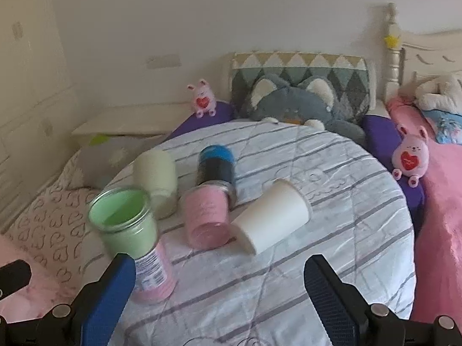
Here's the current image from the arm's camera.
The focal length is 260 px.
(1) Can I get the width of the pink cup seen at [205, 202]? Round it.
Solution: About 6 cm.
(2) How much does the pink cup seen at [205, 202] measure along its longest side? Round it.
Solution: I make the pink cup seen at [205, 202] about 9 cm.
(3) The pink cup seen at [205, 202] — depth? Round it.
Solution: Looks like 34 cm.
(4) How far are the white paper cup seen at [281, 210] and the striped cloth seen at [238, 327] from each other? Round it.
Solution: About 15 cm, straight-line.
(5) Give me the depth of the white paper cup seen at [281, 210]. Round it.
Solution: 31 cm, roughly.
